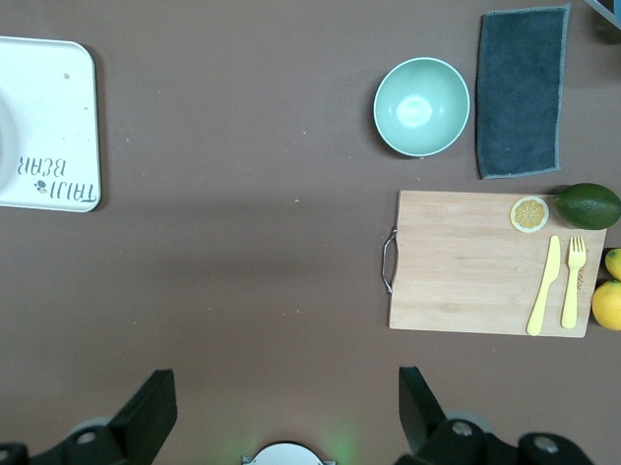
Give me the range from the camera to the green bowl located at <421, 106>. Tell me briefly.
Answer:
About 0.574 m from the camera.
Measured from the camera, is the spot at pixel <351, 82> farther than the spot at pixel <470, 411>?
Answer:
nope
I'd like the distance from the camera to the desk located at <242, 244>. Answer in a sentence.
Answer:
It's 0.644 m away.
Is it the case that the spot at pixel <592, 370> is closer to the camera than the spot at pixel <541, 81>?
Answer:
nope
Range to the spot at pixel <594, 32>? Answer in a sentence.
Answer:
It's 0.548 m away.
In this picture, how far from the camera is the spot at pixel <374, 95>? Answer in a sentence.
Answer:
It's 0.583 m away.
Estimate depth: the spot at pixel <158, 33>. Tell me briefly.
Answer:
Approximately 0.581 m.
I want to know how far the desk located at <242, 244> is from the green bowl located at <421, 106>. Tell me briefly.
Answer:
Straight line: 0.359 m.
